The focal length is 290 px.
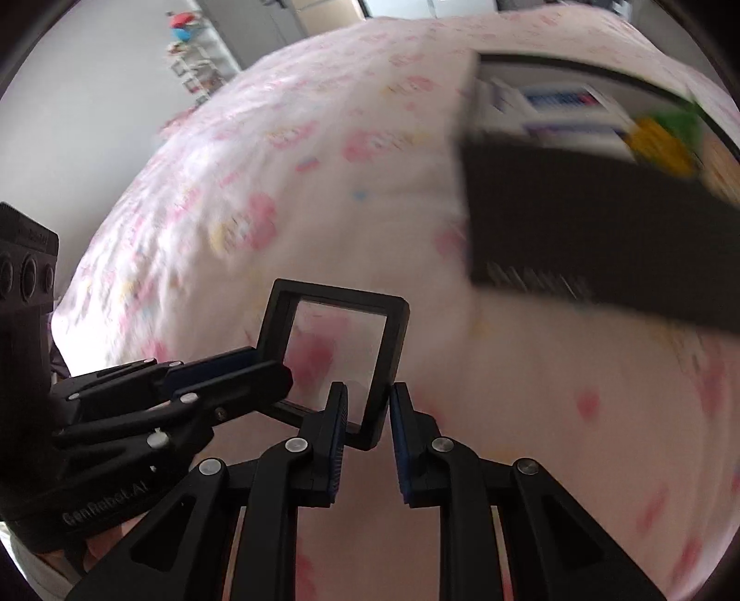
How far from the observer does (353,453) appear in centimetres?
14.2

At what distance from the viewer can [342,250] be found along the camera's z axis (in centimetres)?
20.9

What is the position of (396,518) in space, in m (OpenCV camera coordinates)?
(0.015, 0.105, 0.119)

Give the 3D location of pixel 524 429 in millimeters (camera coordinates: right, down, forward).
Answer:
(81, 58, 121)

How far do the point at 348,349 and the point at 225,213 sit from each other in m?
0.244

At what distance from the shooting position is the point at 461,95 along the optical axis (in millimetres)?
282

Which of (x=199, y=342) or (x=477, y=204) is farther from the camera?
(x=199, y=342)

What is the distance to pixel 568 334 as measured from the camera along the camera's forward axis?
5.47 inches

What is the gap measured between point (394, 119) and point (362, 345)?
0.952 ft

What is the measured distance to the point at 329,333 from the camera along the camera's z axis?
169 mm

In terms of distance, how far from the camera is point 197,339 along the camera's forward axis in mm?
203

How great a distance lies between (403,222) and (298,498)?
0.192m

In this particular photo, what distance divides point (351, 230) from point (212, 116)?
2.618ft

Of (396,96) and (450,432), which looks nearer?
(450,432)

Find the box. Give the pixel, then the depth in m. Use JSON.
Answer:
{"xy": [601, 241], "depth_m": 0.096}

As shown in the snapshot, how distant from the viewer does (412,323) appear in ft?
0.556

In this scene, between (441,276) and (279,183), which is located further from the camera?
(279,183)

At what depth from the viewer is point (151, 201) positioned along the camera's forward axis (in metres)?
0.407
